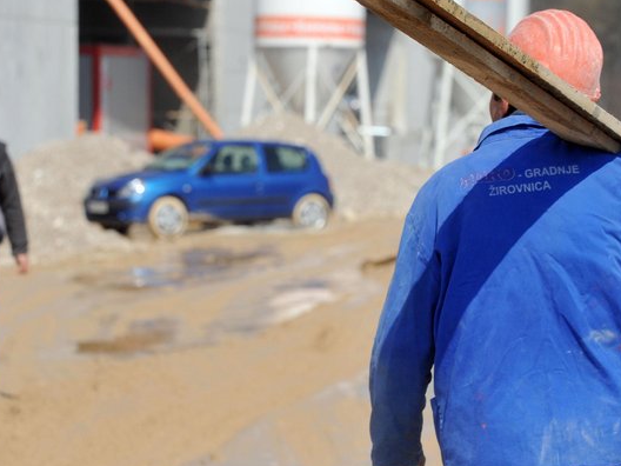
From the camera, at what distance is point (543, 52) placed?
338 centimetres

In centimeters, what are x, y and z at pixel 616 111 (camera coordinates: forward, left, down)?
(6995, -1625, -646)

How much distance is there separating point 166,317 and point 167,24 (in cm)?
2371

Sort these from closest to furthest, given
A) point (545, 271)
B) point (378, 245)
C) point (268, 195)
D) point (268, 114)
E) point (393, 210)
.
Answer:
point (545, 271) < point (378, 245) < point (268, 195) < point (393, 210) < point (268, 114)

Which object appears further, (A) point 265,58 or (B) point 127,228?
(A) point 265,58

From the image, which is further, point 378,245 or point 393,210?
point 393,210

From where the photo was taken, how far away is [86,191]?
81.3 feet

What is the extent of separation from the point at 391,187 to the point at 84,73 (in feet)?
26.2

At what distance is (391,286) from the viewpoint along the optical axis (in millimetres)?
3550

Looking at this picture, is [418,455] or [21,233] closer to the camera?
[418,455]

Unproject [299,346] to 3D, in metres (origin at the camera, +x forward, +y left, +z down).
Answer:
(11.75, 0.10, 1.00)

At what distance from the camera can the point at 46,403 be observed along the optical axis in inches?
367

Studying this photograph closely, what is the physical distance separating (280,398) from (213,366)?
162 centimetres

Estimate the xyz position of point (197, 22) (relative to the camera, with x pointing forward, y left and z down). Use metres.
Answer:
(35.76, 3.05, -5.64)

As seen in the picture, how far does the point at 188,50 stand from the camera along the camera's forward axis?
36.5 m

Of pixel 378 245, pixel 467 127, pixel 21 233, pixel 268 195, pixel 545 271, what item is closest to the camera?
pixel 545 271

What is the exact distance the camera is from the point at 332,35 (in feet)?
118

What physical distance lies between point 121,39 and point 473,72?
34662 mm

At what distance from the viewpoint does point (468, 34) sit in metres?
3.08

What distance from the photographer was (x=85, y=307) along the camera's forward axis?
14.6 metres

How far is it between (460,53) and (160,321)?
10.8 m

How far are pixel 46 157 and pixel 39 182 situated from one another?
1.55m

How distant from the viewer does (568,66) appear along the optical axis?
3.39 metres
